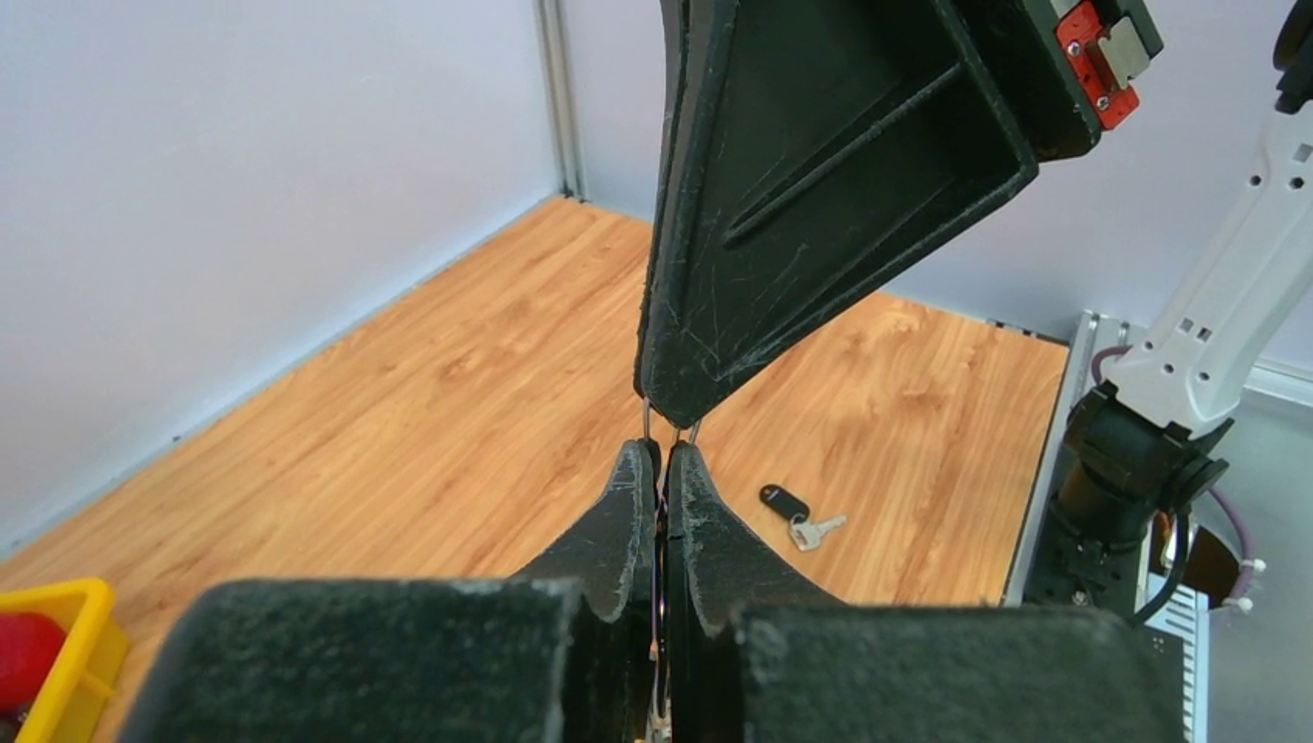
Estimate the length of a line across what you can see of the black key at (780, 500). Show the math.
True span ≈ 4.4 cm
Opposite edges: (764, 488), (806, 519)
Span in the image = √((806 - 764)² + (519 - 488)²) = 52 px
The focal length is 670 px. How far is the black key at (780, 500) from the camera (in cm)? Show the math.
Depth = focal length · true span / span in the image = 670 · 4.4 / 52 = 56.7 cm
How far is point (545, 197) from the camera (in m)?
1.010
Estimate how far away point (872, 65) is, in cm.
11.8
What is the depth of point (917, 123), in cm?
12.0
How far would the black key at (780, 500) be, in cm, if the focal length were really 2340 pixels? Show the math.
Depth = focal length · true span / span in the image = 2340 · 4.4 / 52 = 198.0 cm
